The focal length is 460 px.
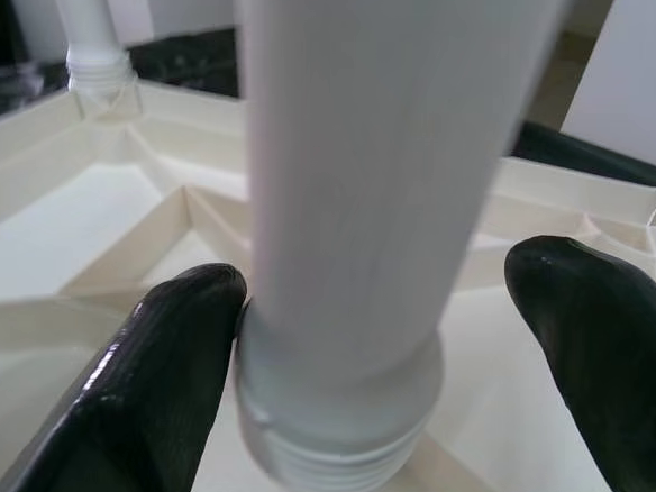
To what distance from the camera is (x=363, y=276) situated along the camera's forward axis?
0.200 feet

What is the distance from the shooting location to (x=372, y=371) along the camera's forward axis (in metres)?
0.071

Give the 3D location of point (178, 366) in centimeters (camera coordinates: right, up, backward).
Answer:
(-2.2, -1.7, -6.6)

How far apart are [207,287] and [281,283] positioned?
0.019 meters

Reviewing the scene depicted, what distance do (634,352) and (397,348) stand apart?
1.30 inches

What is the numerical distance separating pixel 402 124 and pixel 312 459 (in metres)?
0.058

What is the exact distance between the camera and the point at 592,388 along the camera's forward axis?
0.071 metres

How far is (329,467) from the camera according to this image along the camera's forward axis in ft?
0.258

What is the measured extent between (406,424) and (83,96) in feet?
1.152

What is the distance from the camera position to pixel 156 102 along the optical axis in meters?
0.331

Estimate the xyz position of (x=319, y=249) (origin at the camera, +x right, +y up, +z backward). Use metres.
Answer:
(-0.001, -0.001, -0.060)

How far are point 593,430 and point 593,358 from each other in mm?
11

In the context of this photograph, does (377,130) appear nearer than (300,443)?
Yes

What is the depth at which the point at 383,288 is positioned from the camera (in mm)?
62

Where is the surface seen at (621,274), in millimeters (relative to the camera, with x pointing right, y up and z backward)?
(47, -5, -71)

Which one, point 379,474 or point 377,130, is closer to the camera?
point 377,130

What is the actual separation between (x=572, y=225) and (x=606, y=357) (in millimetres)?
194

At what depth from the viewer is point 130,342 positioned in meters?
0.064

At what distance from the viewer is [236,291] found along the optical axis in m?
0.088

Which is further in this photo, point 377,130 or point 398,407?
point 398,407

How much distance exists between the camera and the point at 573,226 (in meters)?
0.237
